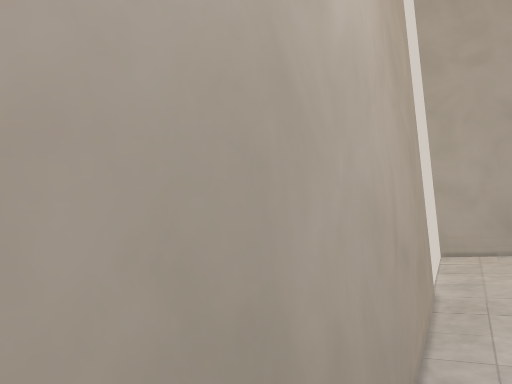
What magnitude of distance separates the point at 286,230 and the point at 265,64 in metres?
0.238

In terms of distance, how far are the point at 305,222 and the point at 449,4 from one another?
3.596 m

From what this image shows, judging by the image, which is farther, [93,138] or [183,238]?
[183,238]

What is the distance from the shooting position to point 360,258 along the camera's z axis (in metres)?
0.937

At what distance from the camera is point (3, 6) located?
0.780 ft

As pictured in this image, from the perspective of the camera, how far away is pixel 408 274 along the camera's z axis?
1.593m

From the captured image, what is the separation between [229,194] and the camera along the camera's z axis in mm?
445

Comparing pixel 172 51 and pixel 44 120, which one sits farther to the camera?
pixel 172 51

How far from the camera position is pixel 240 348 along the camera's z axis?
1.429 ft

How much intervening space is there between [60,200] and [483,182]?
3.742 meters

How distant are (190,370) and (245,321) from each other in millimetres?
104

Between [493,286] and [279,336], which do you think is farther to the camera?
[493,286]

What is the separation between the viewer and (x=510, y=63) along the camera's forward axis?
3244mm

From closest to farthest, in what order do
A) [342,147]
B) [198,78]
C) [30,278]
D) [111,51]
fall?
1. [30,278]
2. [111,51]
3. [198,78]
4. [342,147]

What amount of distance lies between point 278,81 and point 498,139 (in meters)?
3.373

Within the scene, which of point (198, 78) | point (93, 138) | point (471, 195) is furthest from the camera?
point (471, 195)

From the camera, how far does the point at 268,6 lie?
592 millimetres

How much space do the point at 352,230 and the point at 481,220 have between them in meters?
3.043

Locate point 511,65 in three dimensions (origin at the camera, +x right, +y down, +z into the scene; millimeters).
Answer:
(2076, -1028, 3241)

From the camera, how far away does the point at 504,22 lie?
10.646ft

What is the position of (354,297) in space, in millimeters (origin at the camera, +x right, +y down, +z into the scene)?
(212, 227, 860)

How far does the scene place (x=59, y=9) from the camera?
0.272m

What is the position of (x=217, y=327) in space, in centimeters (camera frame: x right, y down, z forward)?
(-3.9, 13.6, 40.1)
